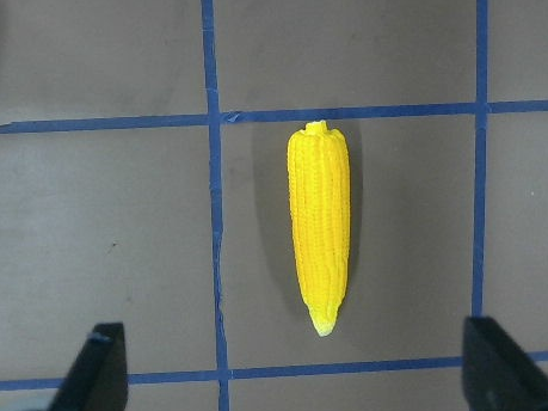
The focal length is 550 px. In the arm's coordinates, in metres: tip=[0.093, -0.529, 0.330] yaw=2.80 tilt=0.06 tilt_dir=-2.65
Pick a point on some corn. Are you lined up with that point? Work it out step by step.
Corn: at (316, 149)
Going straight down, the gripper lands at: (251, 177)
Gap right in the picture ≈ 0.051 m
Gap up in the picture ≈ 0.027 m
Picture right, in the arm's axes = (cos(yaw), sin(yaw)) = (cos(2.80), sin(2.80)) = (-0.942, 0.335)
Picture up, in the arm's axes = (-sin(yaw), cos(yaw)) = (-0.335, -0.942)
Move = gap right · picture right + gap up · picture up = 0.051 · (-0.942, 0.335) + 0.027 · (-0.335, -0.942) = (-0.057, -0.008) m
Goal = tip + move = (0.093, -0.529) + (-0.057, -0.008) = (0.036, -0.537) m
Distance to move = √((-0.057)² + (-0.008)²) = 0.058 m
Lined up (within 0.02 m)? 0.058 ≥ 0.02, so no
